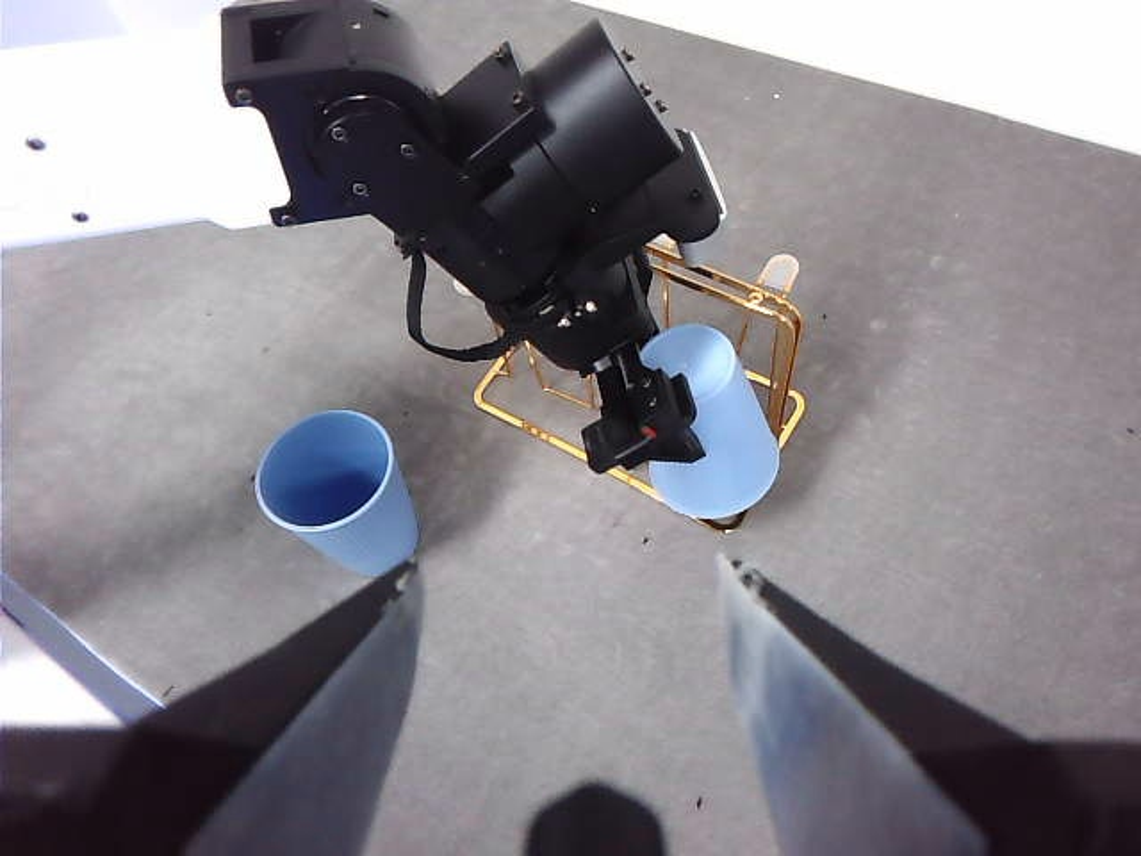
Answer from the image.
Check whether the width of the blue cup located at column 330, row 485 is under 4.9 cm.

No.

